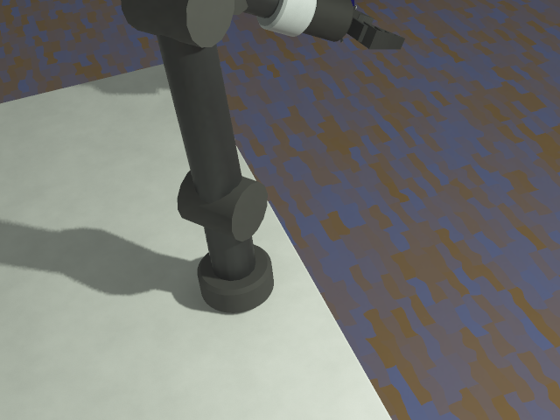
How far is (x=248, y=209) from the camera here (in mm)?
729

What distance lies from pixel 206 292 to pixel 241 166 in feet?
0.807

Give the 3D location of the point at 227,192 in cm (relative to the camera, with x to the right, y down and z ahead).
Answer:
(-4.8, -1.6, 71.3)

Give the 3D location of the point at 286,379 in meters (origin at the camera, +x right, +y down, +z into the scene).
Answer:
(0.006, 0.162, 0.731)

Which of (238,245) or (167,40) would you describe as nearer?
(167,40)

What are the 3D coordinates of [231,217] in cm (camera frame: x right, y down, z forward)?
(-4.5, 0.7, 70.9)

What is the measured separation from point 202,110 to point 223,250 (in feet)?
0.554

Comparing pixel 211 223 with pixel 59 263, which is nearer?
pixel 211 223

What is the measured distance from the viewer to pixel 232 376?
0.739m

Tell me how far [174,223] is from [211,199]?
212mm

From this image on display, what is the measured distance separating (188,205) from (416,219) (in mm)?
1275

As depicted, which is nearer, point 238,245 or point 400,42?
point 238,245

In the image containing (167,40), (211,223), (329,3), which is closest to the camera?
(167,40)

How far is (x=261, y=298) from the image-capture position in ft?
2.616

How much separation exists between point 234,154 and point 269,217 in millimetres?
224

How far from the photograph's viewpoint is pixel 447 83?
240.1 centimetres

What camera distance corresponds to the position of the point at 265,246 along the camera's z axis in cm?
87.4

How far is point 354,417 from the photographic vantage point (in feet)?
2.270

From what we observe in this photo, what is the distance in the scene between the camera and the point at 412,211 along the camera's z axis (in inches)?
76.99

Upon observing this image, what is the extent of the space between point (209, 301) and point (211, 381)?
9.3 cm

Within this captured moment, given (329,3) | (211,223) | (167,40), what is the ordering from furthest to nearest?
(329,3) → (211,223) → (167,40)

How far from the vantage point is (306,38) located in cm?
269.8

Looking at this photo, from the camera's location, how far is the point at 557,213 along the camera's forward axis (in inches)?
74.87
